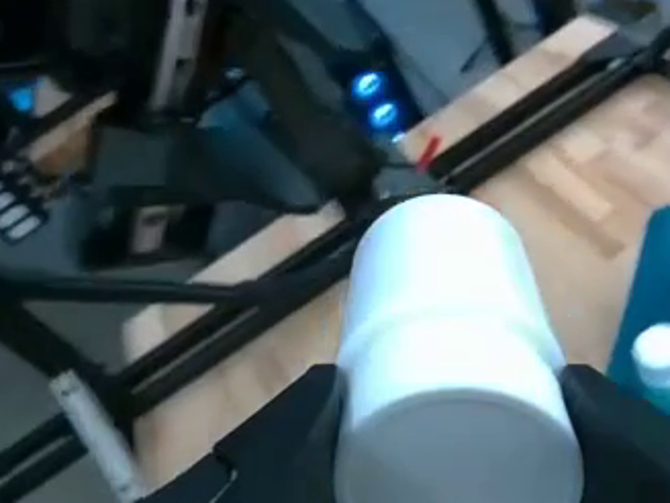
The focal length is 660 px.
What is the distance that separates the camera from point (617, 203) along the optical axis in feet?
2.12

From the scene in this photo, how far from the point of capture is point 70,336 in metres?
0.75

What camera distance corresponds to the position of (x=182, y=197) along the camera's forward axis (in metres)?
0.23

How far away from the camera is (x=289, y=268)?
80.9 centimetres

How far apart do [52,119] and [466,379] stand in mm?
1842

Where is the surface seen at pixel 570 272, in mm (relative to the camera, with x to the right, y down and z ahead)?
(226, 20, 616)

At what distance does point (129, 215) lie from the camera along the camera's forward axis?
0.828 feet

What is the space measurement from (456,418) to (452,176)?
2.334 ft

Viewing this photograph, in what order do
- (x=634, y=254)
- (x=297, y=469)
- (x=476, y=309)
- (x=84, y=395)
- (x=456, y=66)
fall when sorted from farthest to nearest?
(x=456, y=66) > (x=84, y=395) > (x=634, y=254) > (x=476, y=309) > (x=297, y=469)

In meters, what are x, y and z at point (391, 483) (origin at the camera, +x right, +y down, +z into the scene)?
(0.008, 0.032, 0.089)

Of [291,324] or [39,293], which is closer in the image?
[39,293]

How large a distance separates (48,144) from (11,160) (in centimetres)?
12.2

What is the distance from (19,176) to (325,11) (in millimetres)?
1734

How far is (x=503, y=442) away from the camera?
3.38 inches

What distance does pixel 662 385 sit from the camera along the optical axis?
438mm

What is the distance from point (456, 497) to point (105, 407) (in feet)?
2.43

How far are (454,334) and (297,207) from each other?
0.370ft

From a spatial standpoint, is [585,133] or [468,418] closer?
[468,418]

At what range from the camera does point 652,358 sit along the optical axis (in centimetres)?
43.6

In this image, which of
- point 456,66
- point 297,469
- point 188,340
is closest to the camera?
point 297,469

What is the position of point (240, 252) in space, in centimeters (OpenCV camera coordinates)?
(-12.5, 0.2, 91.9)

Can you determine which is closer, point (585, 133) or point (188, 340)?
point (585, 133)

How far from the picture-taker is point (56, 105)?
1.80 meters
